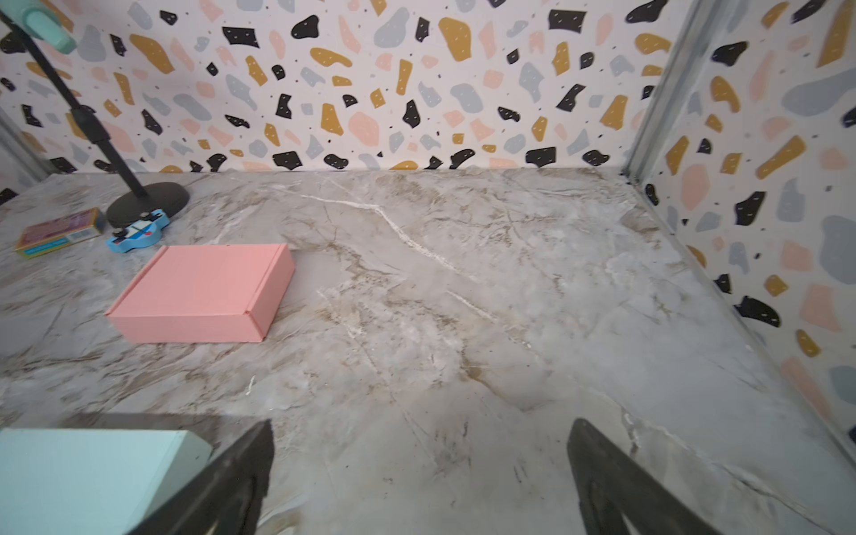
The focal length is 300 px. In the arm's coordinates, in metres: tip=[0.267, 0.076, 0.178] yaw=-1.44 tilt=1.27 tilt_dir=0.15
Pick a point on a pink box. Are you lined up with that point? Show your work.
Pink box: at (206, 292)
Going straight down, the gripper lands at: (433, 524)
Gap right in the image ≈ -0.231 m
Gap up in the image ≈ 0.179 m
Image right, in the arm's axes = (cos(yaw), sin(yaw)) = (cos(-1.44), sin(-1.44)) = (0.130, -0.991)
Image up, in the arm's axes = (-sin(yaw), cos(yaw)) = (0.991, 0.130)
Move = gap right × image right + gap up × image up = -0.231 × (0.130, -0.991) + 0.179 × (0.991, 0.130) = (0.147, 0.252) m
Goal = tip + move = (0.267, 0.076) + (0.147, 0.252) = (0.414, 0.328) m
Length of the move = √(0.147² + 0.252²) = 0.292 m
Lined up (within 0.02 m)? 0.292 ≥ 0.02, so no
